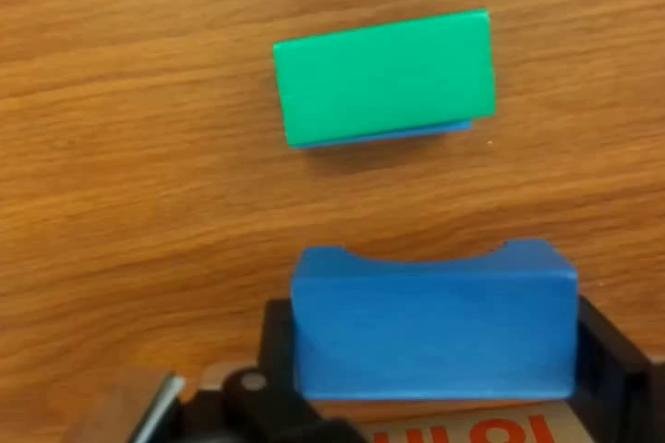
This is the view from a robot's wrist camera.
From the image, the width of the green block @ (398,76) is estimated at 0.029 m.
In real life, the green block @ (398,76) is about 0.061 m long.
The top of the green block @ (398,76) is 0.059 m above the tabletop.
